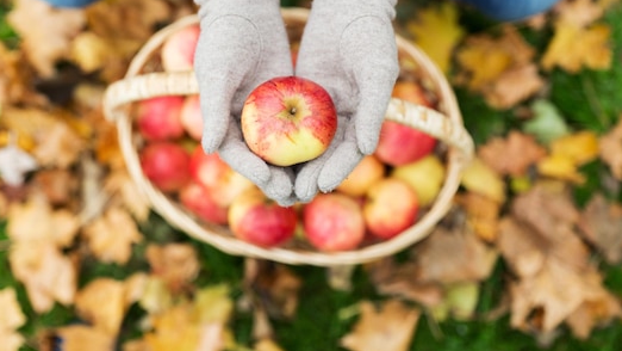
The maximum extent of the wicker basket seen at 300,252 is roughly 13.5 inches.
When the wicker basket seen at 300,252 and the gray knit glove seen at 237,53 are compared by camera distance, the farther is the wicker basket.
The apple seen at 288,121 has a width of 3.0 inches.
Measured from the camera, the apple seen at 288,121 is 32.1 inches away.
